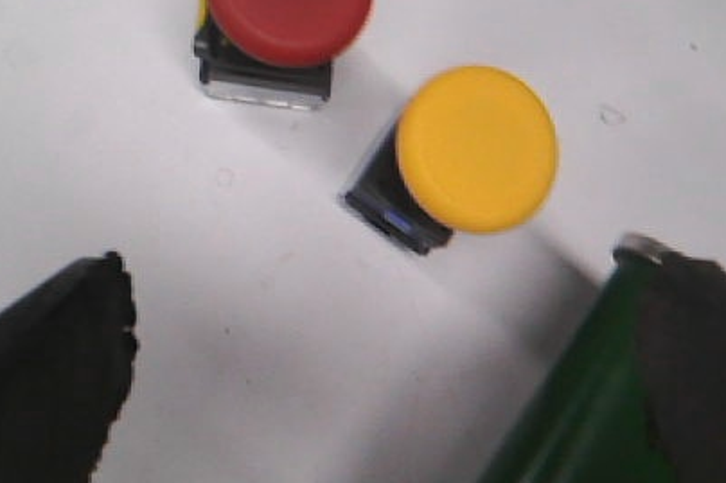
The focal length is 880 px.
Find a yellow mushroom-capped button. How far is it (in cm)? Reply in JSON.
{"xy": [475, 142], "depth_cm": 20.0}
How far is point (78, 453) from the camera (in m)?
0.102
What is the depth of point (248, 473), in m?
0.246
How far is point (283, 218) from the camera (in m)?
0.262
